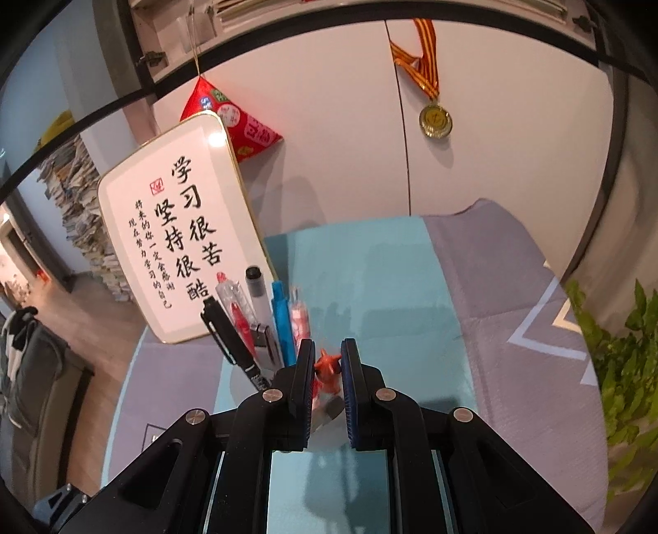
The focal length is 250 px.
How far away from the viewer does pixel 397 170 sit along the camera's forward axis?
454mm

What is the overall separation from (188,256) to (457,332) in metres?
0.293

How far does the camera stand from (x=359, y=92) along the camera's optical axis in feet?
1.145

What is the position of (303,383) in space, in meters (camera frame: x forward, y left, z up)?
(0.086, 0.008, -0.038)

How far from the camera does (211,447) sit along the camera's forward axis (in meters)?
0.059

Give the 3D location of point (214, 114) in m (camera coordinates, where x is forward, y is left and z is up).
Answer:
(0.202, 0.116, 0.172)

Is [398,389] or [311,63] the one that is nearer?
[398,389]

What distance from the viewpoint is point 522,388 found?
0.164 meters

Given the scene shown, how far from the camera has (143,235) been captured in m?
0.236

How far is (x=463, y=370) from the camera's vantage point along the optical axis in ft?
0.641

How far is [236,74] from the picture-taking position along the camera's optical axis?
0.330 metres

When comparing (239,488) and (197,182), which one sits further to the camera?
(197,182)

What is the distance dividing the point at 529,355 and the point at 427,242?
19.1cm

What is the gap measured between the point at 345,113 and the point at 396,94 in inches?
3.92

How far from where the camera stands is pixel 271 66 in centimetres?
32.0

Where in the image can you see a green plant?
(617, 362)

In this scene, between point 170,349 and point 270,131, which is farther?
point 270,131

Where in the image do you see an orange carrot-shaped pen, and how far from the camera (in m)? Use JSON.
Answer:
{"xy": [327, 370], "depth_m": 0.121}

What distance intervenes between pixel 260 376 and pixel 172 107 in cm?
57.3
